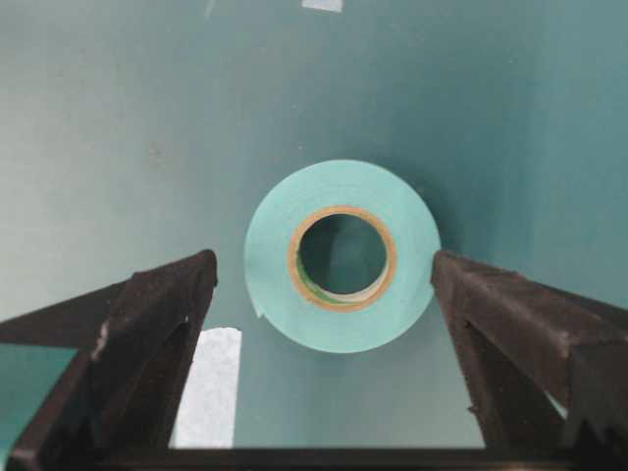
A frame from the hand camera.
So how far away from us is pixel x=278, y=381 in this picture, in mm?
196 mm.
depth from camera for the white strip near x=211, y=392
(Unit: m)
0.20 m.
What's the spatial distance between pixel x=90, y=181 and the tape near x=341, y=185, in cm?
8 cm.
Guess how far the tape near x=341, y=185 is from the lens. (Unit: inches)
7 in.
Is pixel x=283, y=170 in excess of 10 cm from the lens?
Yes.
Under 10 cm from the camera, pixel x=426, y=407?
No.
